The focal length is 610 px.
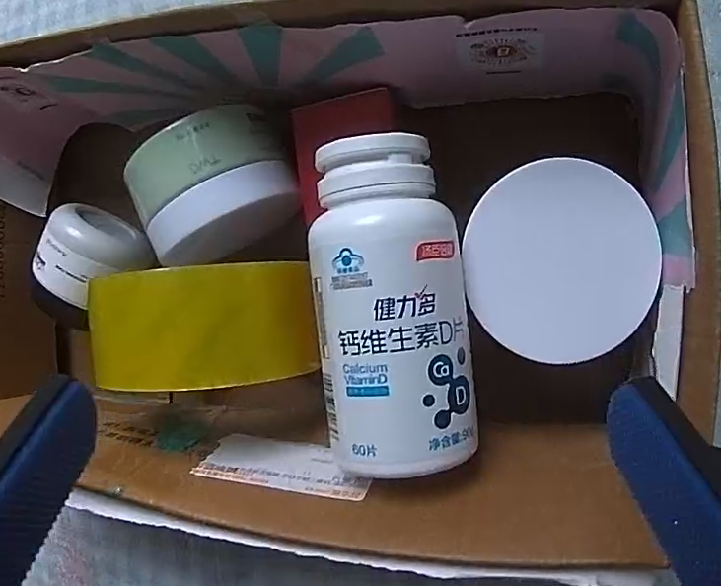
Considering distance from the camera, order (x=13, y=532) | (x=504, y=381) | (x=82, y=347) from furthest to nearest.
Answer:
(x=82, y=347)
(x=504, y=381)
(x=13, y=532)

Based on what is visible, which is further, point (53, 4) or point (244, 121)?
point (53, 4)

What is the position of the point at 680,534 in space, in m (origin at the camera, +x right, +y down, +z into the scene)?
(0.053, 0.042, 0.085)

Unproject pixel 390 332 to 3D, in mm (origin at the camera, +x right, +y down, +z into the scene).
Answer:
(9, 12, 177)

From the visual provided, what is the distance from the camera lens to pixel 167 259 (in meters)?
0.232

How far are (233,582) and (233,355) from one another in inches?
6.45

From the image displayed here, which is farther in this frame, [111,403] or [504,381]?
[111,403]

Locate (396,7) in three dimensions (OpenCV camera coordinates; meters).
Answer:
(0.011, -0.084, 0.165)

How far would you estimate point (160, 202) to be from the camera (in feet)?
0.736

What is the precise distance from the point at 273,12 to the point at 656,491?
0.168 meters

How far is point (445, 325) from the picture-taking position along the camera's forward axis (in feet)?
0.597

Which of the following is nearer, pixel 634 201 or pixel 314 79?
pixel 634 201

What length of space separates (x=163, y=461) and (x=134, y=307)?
0.064 meters

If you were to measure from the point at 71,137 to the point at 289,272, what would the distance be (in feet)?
0.596

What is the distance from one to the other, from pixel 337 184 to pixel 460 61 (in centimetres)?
6.4

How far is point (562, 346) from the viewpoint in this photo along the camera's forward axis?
0.633 ft

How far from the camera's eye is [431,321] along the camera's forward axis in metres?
0.180

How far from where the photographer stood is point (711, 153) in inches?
5.37

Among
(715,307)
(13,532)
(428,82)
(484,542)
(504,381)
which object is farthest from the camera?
(504,381)

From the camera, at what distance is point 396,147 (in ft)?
0.604

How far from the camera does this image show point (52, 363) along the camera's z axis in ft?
1.007

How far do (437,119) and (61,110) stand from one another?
0.624ft

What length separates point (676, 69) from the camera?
15.1 centimetres
